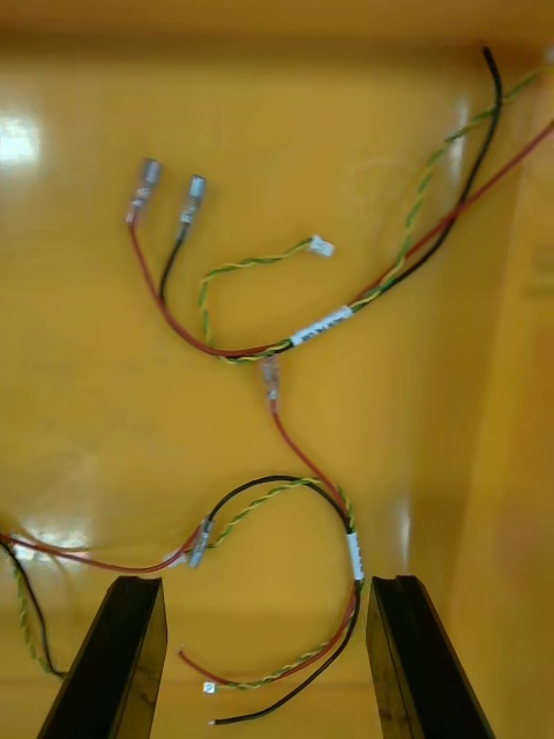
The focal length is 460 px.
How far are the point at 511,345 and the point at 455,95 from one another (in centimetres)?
8.7

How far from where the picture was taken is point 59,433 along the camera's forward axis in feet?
0.582

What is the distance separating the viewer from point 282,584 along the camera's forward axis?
0.654 ft

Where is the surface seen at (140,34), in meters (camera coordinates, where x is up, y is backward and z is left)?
(0.104, -0.140, 0.039)

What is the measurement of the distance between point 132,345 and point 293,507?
0.302 feet

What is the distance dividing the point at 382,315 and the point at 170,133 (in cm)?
9.6

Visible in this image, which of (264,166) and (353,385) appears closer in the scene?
(264,166)

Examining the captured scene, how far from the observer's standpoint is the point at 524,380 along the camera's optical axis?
0.514ft

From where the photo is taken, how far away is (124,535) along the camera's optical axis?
0.625 feet

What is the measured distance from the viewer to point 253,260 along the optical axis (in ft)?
0.526

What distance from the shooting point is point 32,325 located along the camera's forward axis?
0.165m

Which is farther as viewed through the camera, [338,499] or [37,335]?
[338,499]

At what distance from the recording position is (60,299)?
0.535 ft

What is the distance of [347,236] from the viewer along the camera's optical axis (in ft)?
0.521

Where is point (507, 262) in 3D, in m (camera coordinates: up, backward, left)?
(0.038, -0.162, -0.086)

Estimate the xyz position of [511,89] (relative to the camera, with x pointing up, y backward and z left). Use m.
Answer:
(0.090, -0.145, -0.079)

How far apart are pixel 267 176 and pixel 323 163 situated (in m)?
0.019

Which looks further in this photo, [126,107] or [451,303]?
[451,303]

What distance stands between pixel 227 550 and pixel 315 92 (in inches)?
6.93

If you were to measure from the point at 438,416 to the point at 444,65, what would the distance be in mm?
122

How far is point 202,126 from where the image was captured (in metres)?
0.148

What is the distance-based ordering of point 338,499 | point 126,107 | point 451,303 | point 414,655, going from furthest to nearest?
1. point 338,499
2. point 451,303
3. point 126,107
4. point 414,655

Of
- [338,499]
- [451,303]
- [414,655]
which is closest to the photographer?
[414,655]
